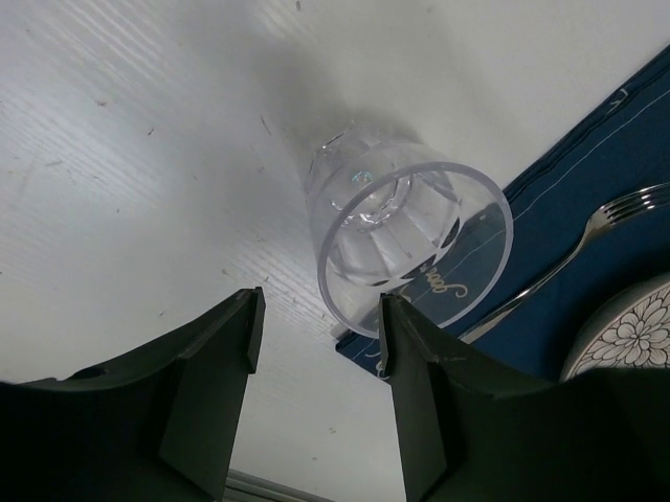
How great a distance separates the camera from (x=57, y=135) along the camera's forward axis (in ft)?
0.636

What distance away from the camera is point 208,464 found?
3.83 inches

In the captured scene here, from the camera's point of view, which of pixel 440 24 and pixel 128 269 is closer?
pixel 440 24

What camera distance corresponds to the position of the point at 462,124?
236mm

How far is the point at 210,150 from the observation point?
8.39 inches

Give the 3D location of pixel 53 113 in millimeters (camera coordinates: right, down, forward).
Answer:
(-131, -66, 189)

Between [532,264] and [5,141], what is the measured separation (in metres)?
0.326

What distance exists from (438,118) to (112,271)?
0.676 ft

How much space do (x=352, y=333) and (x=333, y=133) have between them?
0.146 m

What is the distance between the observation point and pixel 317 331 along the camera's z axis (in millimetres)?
295

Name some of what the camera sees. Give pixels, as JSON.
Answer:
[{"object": "glass", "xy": [408, 229]}]

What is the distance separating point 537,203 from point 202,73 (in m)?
0.220

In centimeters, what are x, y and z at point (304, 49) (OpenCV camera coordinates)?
(-1.5, -9.9, 19.8)

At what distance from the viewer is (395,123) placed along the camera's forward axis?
0.227m

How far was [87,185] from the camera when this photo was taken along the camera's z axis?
8.22 inches

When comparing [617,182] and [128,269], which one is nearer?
[128,269]

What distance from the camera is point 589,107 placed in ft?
0.812

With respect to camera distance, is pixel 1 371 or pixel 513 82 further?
pixel 1 371
